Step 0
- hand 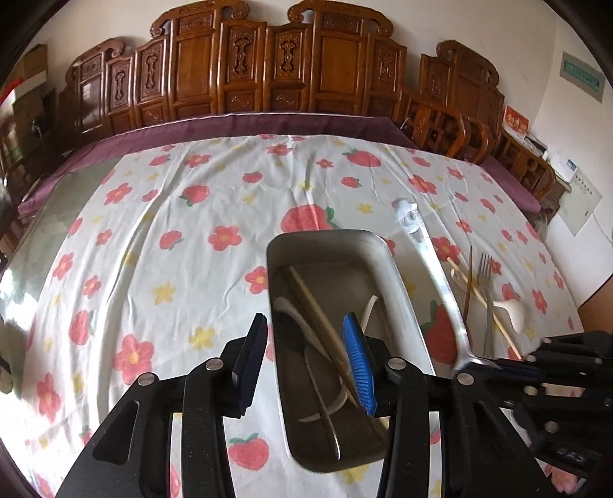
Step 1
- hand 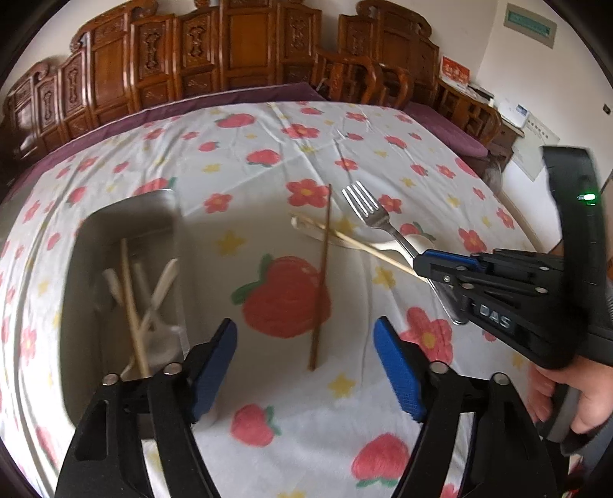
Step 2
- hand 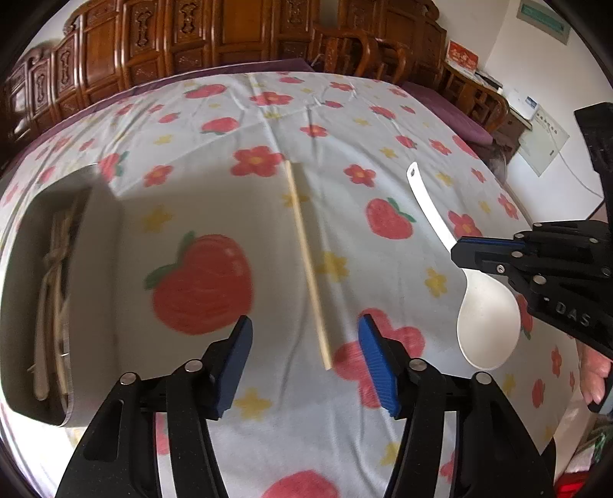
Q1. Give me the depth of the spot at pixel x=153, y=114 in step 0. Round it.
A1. 85 cm

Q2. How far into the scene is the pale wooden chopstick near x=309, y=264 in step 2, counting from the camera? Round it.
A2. 17 cm

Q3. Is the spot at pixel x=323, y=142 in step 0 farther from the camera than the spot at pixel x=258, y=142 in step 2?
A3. yes

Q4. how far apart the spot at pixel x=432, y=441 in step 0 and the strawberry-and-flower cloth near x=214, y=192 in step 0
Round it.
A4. 44 cm

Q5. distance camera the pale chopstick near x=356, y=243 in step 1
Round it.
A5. 24 cm

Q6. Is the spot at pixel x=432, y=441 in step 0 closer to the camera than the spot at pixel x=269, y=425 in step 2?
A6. no

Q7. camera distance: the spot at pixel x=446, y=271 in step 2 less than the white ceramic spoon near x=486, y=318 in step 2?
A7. no

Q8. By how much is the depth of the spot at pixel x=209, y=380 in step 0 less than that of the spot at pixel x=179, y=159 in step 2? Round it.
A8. 15 cm

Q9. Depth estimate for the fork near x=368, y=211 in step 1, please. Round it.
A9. 23 cm

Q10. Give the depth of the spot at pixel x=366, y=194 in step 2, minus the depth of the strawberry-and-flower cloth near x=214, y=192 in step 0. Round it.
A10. -13 cm

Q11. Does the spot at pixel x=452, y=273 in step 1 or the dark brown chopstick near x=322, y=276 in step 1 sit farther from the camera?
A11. the dark brown chopstick near x=322, y=276 in step 1

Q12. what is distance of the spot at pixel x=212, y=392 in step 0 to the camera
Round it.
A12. 6 cm

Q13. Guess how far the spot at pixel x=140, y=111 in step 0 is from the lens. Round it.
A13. 81 cm

